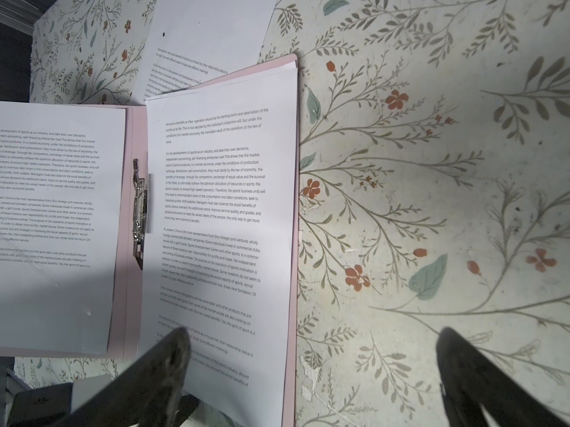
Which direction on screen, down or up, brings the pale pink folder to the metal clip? Up.
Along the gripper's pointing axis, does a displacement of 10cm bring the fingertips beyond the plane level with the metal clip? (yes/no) No.
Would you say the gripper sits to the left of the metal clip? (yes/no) No.
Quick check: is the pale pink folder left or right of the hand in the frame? Left.
